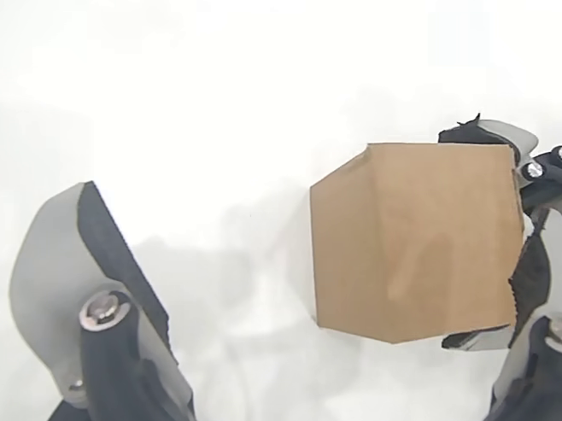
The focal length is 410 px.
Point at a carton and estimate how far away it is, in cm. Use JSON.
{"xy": [412, 243], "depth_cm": 16.8}
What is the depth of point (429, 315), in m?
0.165
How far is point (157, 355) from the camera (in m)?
0.080
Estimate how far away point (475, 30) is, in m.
0.323
